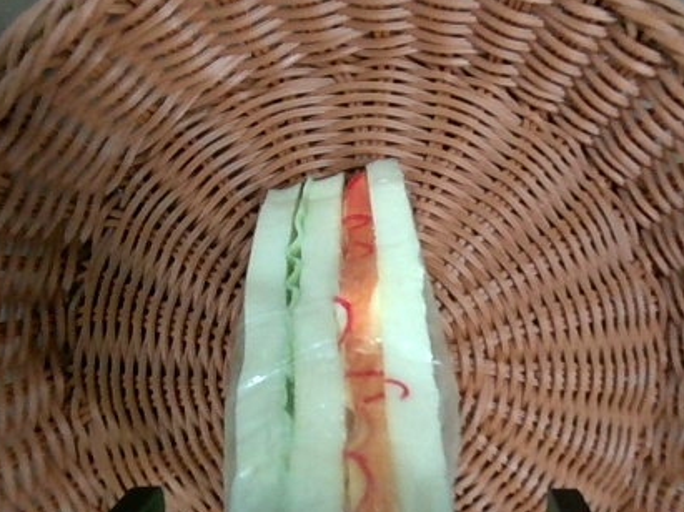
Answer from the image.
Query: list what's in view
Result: wrapped sandwich, wicker basket, dark gripper tips
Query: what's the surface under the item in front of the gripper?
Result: It's the inside of a round woven wicker basket.
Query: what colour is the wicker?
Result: The wicker is a light brown or tan.
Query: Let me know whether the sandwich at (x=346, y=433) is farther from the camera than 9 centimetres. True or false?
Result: True.
